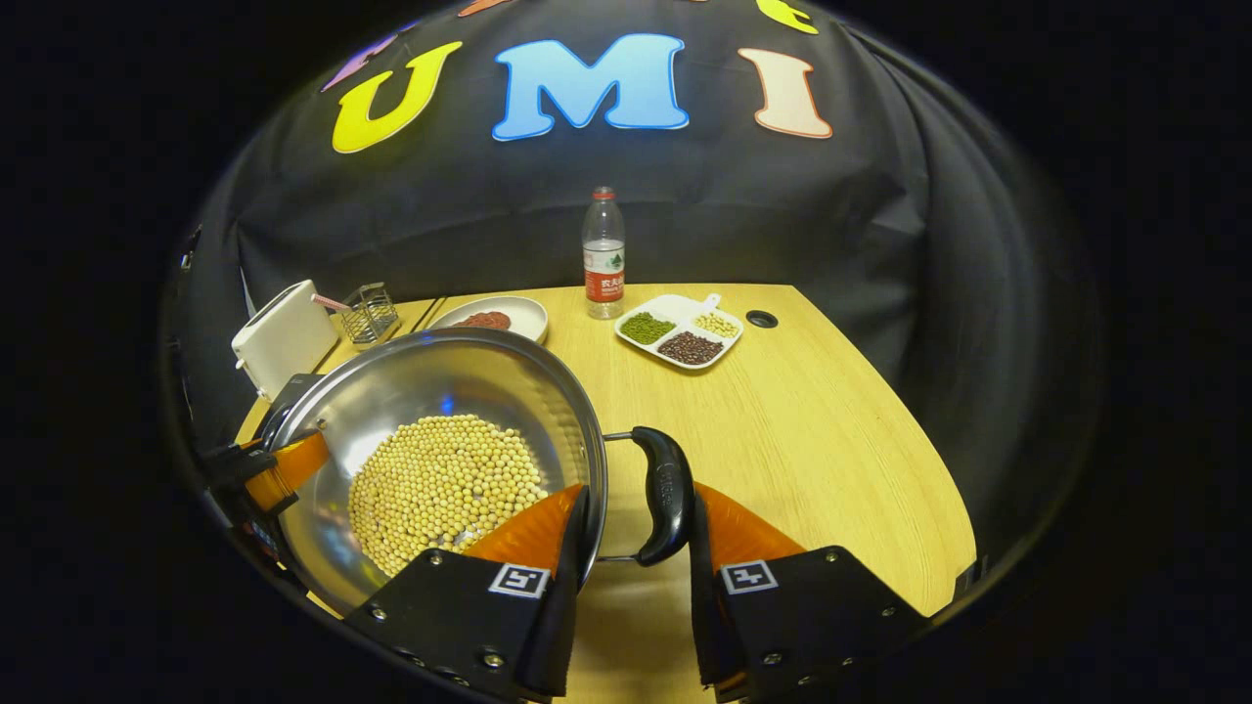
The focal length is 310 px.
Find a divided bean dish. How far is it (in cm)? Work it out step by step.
Position in the image: (671, 309)
Edges: (615, 331), (741, 331)
Apparent span = 741 − 615 = 126 px
True span ≈ 18.6 cm
Depth = focal length × true span ÷ apparent span = 310 × 18.6 ÷ 126 = 45.8 cm
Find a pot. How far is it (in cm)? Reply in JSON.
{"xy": [454, 370], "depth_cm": 21.7}
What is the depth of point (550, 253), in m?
0.561
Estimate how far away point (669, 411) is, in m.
0.340
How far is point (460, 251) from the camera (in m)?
0.534
